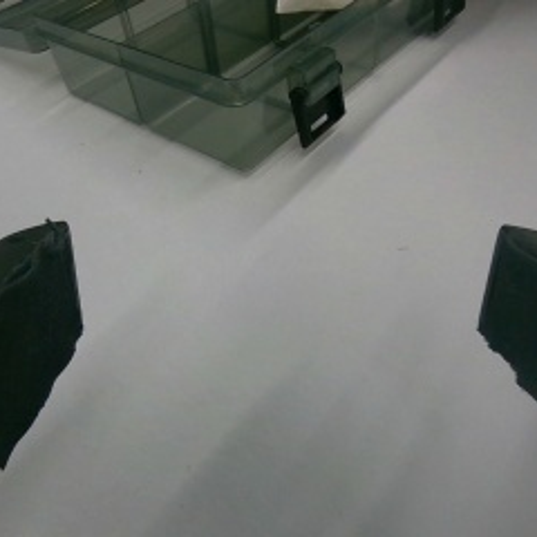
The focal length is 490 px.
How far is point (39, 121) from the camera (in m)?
0.243
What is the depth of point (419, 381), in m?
0.133
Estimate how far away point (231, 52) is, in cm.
24.6
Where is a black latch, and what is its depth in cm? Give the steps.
Location: (316, 97)
Edges: (313, 52), (319, 137)
Apparent span = √((319 - 313)² + (137 - 52)²) = 85 px
Physical span ≈ 3.2 cm
Distance from the camera = focal length · physical span / apparent span = 490 · 3.2 / 85 = 18.4 cm
